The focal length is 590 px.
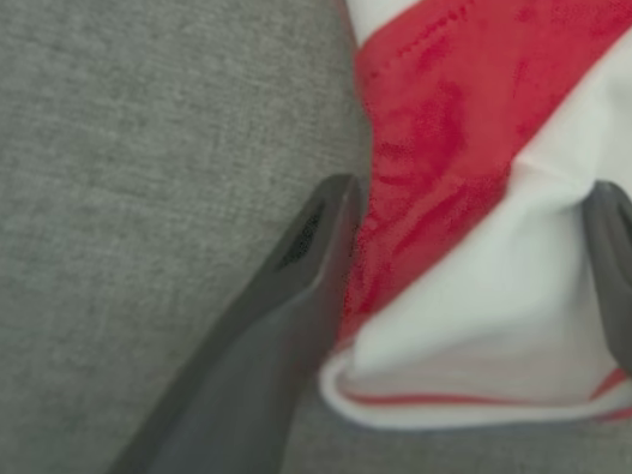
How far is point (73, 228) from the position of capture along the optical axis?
0.319 ft

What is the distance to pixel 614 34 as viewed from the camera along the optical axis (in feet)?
0.313

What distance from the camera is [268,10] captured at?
0.098m

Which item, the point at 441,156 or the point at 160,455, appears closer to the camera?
the point at 160,455

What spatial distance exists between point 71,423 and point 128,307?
18 mm

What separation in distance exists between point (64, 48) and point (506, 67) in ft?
0.232

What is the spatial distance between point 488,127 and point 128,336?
0.064 meters

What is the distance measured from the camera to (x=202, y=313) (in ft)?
0.321

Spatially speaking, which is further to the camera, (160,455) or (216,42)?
(216,42)

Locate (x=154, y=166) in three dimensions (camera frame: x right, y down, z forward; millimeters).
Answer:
(-24, -11, 97)

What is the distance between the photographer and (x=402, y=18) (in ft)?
0.296

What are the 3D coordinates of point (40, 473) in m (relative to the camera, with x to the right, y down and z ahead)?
(-0.039, 0.034, 0.099)

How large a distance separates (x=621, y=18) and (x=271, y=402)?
0.088 m

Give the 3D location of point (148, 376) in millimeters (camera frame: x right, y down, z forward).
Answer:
(-24, 21, 98)

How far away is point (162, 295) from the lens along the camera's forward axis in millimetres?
98

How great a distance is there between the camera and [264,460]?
77mm

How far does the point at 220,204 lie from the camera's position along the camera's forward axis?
9.7 centimetres

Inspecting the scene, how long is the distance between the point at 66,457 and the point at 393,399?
49mm

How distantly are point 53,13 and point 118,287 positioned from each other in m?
0.044

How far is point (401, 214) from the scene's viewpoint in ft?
0.315

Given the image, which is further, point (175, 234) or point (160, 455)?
point (175, 234)
